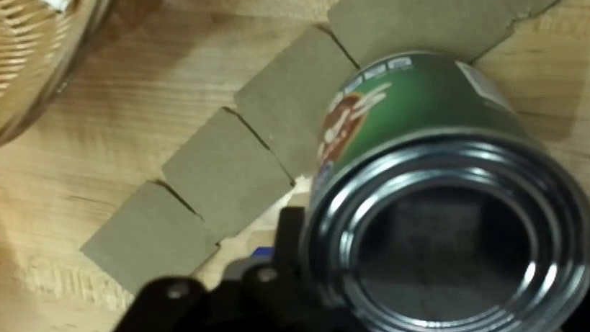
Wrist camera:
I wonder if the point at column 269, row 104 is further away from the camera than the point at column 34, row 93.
yes
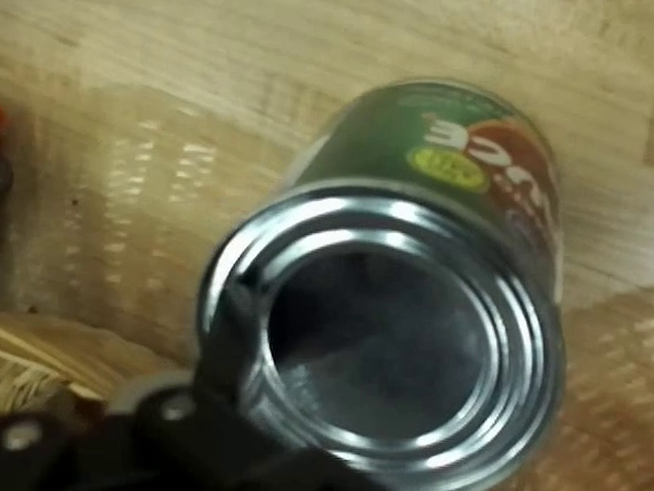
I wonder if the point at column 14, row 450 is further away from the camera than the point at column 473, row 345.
no
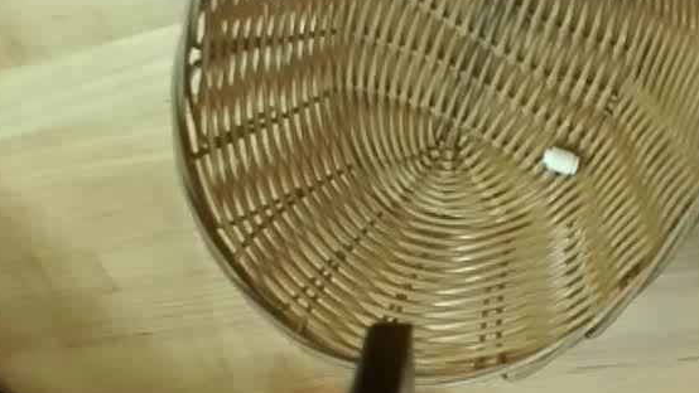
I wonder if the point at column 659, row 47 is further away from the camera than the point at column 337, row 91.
no
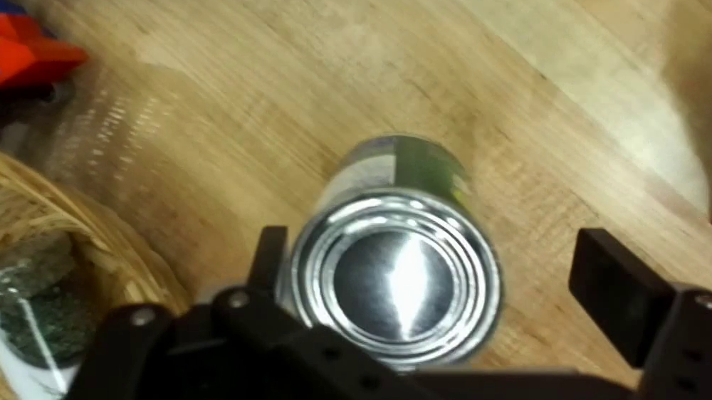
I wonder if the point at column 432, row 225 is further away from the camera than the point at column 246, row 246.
no
